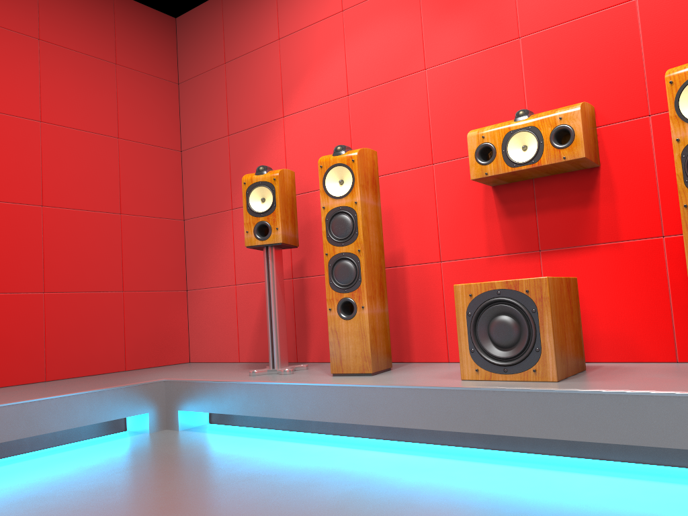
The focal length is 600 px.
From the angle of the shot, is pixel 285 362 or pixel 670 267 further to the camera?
pixel 285 362

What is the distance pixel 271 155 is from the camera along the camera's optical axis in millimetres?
3729

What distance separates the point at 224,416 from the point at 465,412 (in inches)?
57.9

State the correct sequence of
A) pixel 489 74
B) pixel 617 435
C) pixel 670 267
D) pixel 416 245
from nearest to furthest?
pixel 617 435 → pixel 670 267 → pixel 489 74 → pixel 416 245

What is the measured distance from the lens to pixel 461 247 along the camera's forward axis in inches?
115

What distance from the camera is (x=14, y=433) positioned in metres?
2.44

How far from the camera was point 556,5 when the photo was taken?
268 centimetres

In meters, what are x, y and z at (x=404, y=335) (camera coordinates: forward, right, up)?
(3.10, 0.32, -0.40)

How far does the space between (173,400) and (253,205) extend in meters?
1.06

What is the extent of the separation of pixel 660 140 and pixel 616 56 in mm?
410

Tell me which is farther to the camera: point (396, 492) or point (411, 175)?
point (411, 175)

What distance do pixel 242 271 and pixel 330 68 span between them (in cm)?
138

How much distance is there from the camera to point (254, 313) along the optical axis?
3768 millimetres

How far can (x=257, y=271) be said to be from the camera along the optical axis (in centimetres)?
377

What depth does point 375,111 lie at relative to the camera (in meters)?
3.26

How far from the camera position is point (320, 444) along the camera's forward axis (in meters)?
2.44

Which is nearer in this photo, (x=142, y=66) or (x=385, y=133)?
(x=385, y=133)

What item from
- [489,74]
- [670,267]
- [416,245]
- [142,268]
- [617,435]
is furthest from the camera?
[142,268]

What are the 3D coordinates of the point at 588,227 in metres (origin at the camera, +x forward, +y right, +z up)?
(2.56, 1.05, 0.13)

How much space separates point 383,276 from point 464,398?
881 millimetres

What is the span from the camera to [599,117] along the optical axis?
255 centimetres

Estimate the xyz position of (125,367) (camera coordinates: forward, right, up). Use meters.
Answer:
(3.75, -1.38, -0.69)

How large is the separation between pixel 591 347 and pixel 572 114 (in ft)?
3.21
